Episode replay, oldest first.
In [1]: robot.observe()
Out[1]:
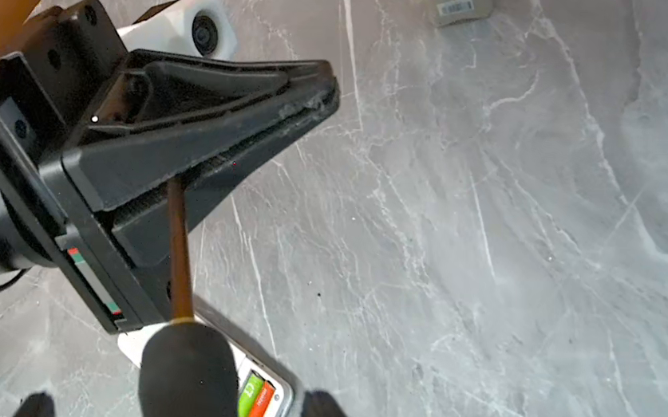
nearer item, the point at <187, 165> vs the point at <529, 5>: The point at <187, 165>
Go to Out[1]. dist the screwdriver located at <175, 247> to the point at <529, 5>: 36.0 centimetres
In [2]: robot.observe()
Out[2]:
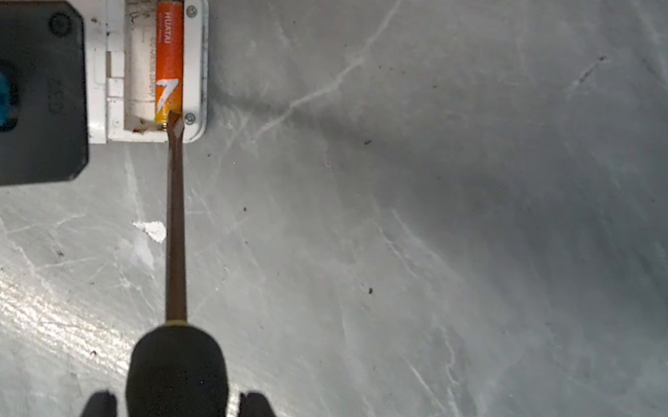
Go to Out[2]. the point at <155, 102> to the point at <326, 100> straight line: 6.7 centimetres
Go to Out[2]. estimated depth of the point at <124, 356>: 21.1 centimetres
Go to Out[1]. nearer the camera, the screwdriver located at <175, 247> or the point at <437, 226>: The screwdriver located at <175, 247>
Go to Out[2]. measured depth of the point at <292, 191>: 21.4 centimetres
